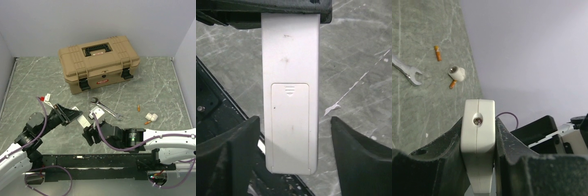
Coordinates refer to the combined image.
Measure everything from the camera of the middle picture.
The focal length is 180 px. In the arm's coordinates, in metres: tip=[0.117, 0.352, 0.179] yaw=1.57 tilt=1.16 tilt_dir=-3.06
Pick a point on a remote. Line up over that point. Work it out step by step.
Remote: pixel (290, 49)
Where the gripper would land: (294, 119)
Offset right in the picture ≈ 0.009 m (measured parallel to the ground, though from here the point appears left of the landing spot)
Offset up in the picture ≈ 0.033 m
Picture right, in the arm's axes = (cos(yaw), sin(yaw)) = (cos(1.57), sin(1.57)) = (0.001, 1.000)
Picture up, in the arm's axes = (-sin(yaw), cos(yaw)) = (-1.000, 0.001)
Move = offset right · picture right + offset up · picture up = 0.009 · (0.001, 1.000) + 0.033 · (-1.000, 0.001) = (-0.033, 0.009) m
Goal = tip + move = (0.117, 0.352) + (-0.033, 0.009) = (0.084, 0.361) m
Distance to move = √((-0.033)² + 0.009²) = 0.034 m
Lined up before the move (within 0.02 m)? 0.034 ≥ 0.02, so no
